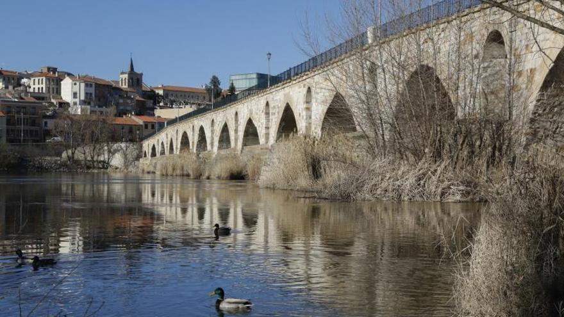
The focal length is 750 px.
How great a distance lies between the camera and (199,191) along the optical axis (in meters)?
30.9

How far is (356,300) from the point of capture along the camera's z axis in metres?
8.06

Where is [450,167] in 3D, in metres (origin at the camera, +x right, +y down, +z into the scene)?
(4.83, 0.26, 21.36)

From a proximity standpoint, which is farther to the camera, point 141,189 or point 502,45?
point 141,189

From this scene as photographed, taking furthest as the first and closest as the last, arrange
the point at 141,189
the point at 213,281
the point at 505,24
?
the point at 141,189
the point at 505,24
the point at 213,281

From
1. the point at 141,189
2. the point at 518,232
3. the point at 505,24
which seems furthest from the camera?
the point at 141,189

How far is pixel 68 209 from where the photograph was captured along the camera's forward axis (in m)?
20.4

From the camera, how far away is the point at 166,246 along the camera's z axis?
12.4 metres

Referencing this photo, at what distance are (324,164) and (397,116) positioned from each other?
346 cm

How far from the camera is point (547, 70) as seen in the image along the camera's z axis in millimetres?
18578

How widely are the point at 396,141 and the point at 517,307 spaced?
54.8ft

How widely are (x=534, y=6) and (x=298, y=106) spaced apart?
2388 centimetres

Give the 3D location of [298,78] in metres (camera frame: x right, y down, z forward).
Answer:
(0.92, -4.33, 40.44)

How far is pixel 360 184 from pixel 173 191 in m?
11.6

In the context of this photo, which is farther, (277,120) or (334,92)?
(277,120)

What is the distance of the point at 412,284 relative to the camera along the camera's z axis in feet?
29.2

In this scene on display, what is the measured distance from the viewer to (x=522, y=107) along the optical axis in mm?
19453

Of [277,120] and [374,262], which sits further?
[277,120]

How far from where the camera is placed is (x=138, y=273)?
9789 millimetres

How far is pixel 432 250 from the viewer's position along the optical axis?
1166 cm

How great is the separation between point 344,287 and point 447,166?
1337cm

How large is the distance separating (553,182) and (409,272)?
2182 millimetres

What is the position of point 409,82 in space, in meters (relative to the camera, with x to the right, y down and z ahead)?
(4.02, -2.39, 23.64)
